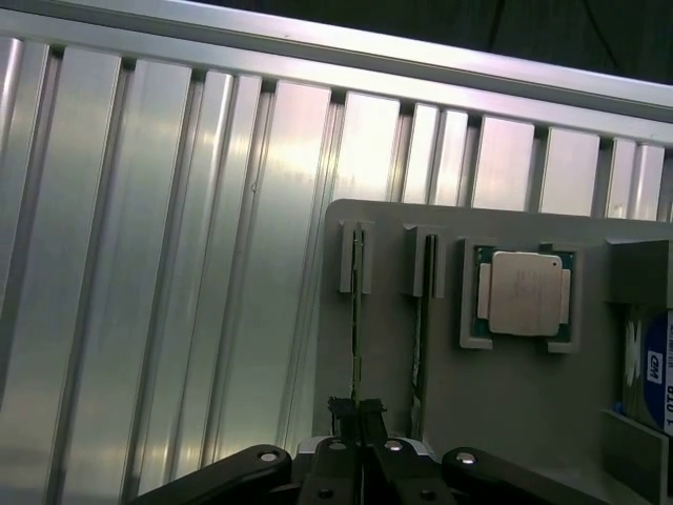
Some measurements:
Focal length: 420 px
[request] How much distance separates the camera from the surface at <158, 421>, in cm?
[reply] 22.4 centimetres.
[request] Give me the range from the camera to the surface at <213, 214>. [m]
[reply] 0.229 metres.
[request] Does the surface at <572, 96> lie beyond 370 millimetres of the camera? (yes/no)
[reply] No.
